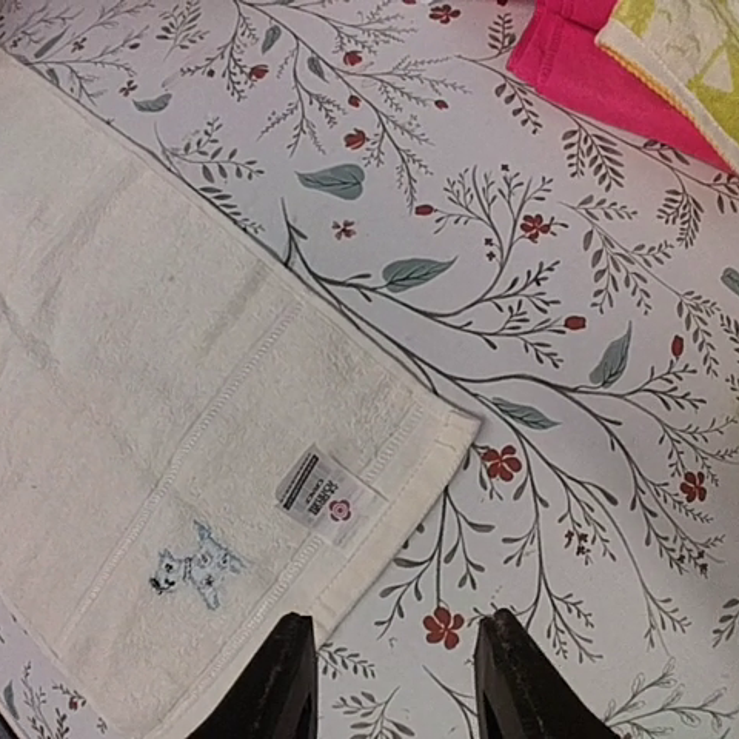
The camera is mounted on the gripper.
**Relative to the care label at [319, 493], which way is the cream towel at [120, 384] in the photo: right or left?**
left

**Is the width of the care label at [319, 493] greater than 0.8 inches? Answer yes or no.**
yes

